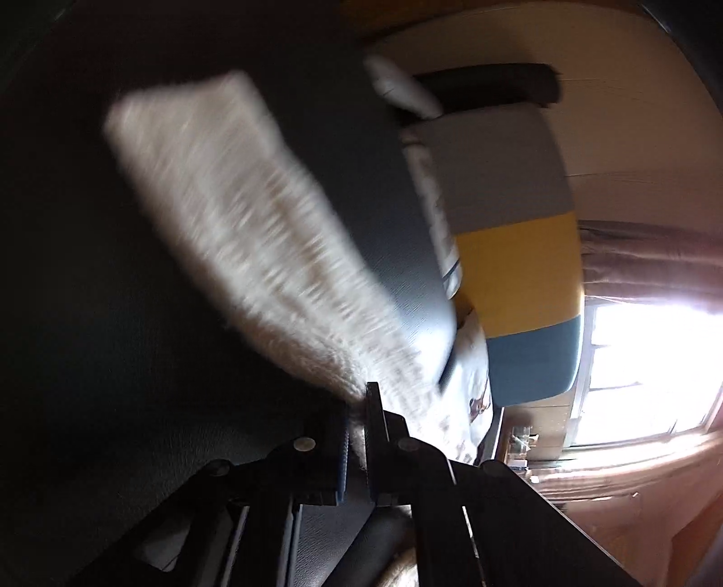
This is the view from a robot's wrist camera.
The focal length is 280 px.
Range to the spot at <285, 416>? 12.6 centimeters or so.
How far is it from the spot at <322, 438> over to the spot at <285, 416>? About 5.3 centimeters, straight-line.
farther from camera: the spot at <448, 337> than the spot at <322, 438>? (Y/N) Y.
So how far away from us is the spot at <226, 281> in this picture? 10.0 centimeters, roughly.
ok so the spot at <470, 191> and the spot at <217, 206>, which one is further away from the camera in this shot Looks like the spot at <470, 191>.
